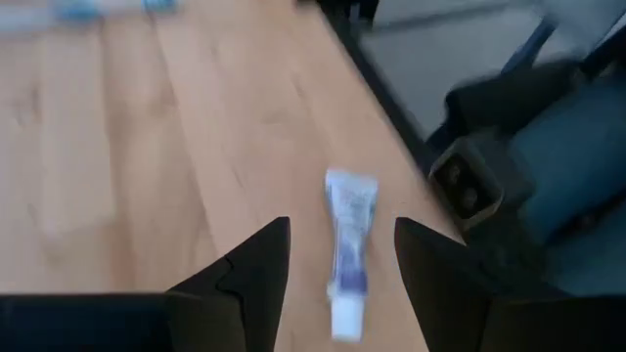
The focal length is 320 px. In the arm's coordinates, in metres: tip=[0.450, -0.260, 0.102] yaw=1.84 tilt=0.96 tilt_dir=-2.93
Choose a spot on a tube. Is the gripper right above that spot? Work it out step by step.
Tube: at (349, 249)
Where the gripper would land: (320, 300)
Offset right in the picture ≈ 0.014 m
Offset up in the picture ≈ 0.022 m
Picture right, in the arm's axes = (cos(yaw), sin(yaw)) = (cos(1.84), sin(1.84)) = (-0.266, 0.964)
Picture up, in the arm's axes = (-sin(yaw), cos(yaw)) = (-0.964, -0.266)
Move = offset right × picture right + offset up × picture up = 0.014 × (-0.266, 0.964) + 0.022 × (-0.964, -0.266) = (-0.025, 0.008) m
Target = tip + move = (0.450, -0.260) + (-0.025, 0.008) = (0.425, -0.252) m
Distance to move = √((-0.025)² + 0.008²) = 0.026 m
Lined up (within 0.02 m)? 0.026 ≥ 0.02, so no
